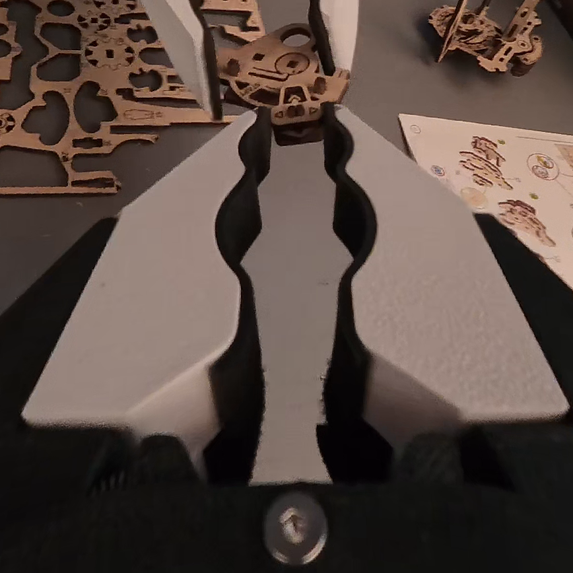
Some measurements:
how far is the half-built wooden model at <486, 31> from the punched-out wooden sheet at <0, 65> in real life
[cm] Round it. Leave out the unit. 29
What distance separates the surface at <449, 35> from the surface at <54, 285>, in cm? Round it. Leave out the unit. 30
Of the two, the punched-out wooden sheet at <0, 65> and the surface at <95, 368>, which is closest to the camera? surface at <95, 368>
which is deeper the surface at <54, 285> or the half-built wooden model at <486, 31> half-built wooden model at <486, 31>
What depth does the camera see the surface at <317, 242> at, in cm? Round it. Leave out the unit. 25
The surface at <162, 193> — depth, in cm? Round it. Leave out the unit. 10
